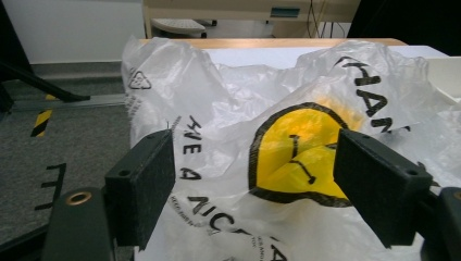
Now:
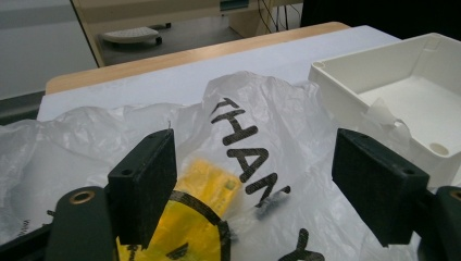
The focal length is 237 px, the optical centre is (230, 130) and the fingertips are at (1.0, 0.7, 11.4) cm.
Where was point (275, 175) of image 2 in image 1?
[391, 120]
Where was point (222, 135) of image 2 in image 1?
[354, 76]
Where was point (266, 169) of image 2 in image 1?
[385, 112]
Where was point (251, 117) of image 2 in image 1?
[374, 70]
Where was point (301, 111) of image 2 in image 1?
[410, 78]
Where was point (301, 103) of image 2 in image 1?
[412, 71]
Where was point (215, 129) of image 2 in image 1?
[348, 72]
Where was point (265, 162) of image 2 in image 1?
[384, 107]
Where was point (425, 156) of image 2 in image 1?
out of view
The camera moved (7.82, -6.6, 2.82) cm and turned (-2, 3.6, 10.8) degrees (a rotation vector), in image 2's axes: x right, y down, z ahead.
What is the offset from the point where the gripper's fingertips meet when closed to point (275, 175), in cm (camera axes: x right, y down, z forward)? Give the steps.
Match in image 1: (391, 120)
Lens distortion: small
With the camera's turn undone = (391, 120) rotated by (2, -3.6, -10.8) degrees = (366, 85)
Disparity in x = 366 - 275 = 91 px
Pixels from centre = 366 - 230 = 136 px
Depth = (focal length * move right - pixels from centre * move ahead) / disparity = (237 * 7.82 - 136 * 2.82) / 91 = (1853.34 - 383.52) / 91 = 1469.82 / 91 = 16.2 cm
Right of the camera = (x - centre x) * depth / focal length = (275 - 230) * 16.2 / 237 = 3.1 cm
Down from the camera = (y - centre y) * depth / focal length = (175 - 130) * 16.2 / 237 = 3.1 cm
From the fingertips = (right, down, depth) - fingertips = (3.1, 3.1, 16.2) - (1.0, 0.7, 11.4) = (2.1, 2.4, 4.8) cm
If I closed now, would that point be between the fingertips? no
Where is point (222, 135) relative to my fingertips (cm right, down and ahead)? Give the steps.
Match in image 1: (354, 76)
Lens distortion: small
With the camera's turn undone = (354, 76) rotated by (2, -3.6, -10.8) degrees = (324, 48)
Disparity in x = 324 - 222 = 102 px
Pixels from centre = 324 - 230 = 94 px
Depth = (focal length * move right - pixels from centre * move ahead) / disparity = (237 * 7.82 - 94 * 2.82) / 102 = (1853.34 - 265.08) / 102 = 1588.26 / 102 = 15.6 cm
Right of the camera = (x - centre x) * depth / focal length = (222 - 230) * 15.6 / 237 = -0.5 cm
Down from the camera = (y - centre y) * depth / focal length = (135 - 130) * 15.6 / 237 = 0.3 cm
From the fingertips = (right, down, depth) - fingertips = (-0.5, 0.3, 15.6) - (1.0, 0.7, 11.4) = (-1.5, -0.4, 4.2) cm
If I closed now, would that point be between the fingertips? no
